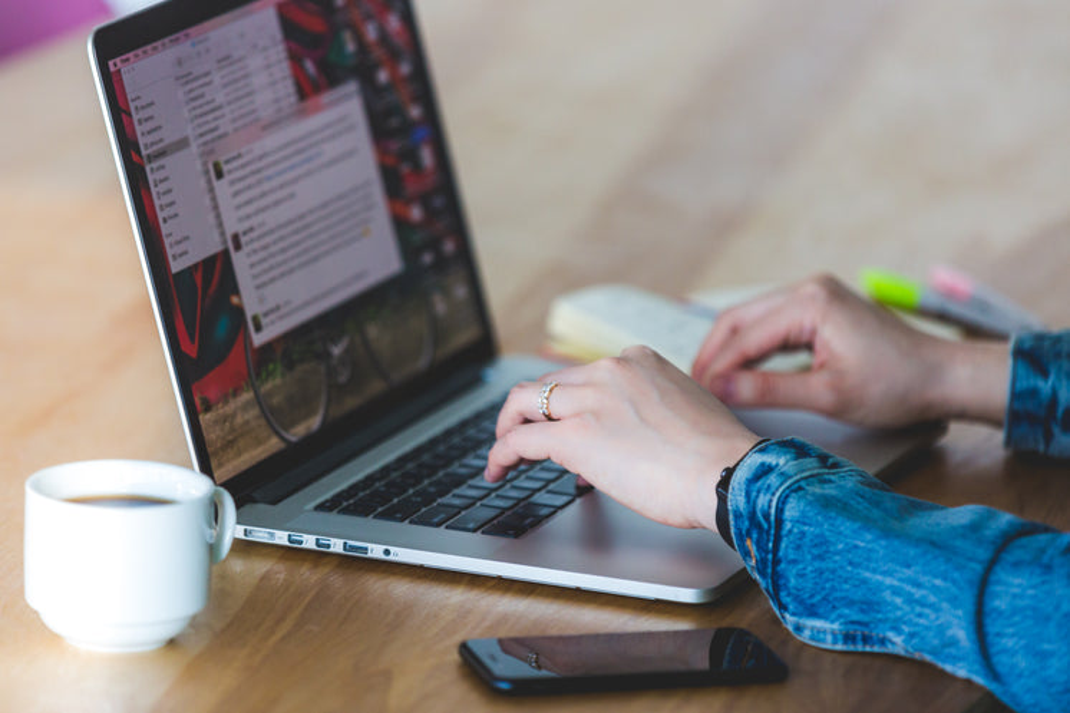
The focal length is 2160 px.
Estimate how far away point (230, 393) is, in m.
1.06
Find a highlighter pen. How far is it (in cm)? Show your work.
Position in the image: (938, 304)
Endpoints: (861, 279), (1033, 327)
Span in the image = √((1033 - 861)² + (327 - 279)²) = 179 px
True span ≈ 11.0 cm
Distance = focal length × true span / span in the image = 2160 × 11.0 / 179 = 132.7 cm
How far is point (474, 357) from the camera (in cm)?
125.3
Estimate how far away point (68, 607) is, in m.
0.92
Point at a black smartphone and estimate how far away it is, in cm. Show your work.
Position in the image: (621, 660)
Endpoints: (469, 663), (776, 657)
Span in the image = √((776 - 469)² + (663 - 657)²) = 307 px
True span ≈ 13.1 cm
Distance = focal length × true span / span in the image = 2160 × 13.1 / 307 = 92.2 cm
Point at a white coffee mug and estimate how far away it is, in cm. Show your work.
Position in the image: (122, 550)
Endpoints: (26, 581), (234, 512)
Span in the image = √((234 - 26)² + (581 - 512)²) = 219 px
True span ≈ 9.4 cm
Distance = focal length × true span / span in the image = 2160 × 9.4 / 219 = 92.7 cm
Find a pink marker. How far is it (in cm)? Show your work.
Position in the image: (983, 303)
Endpoints: (930, 273), (1042, 329)
Span in the image = √((1042 - 930)² + (329 - 273)²) = 125 px
True span ≈ 7.7 cm
Distance = focal length × true span / span in the image = 2160 × 7.7 / 125 = 133.1 cm
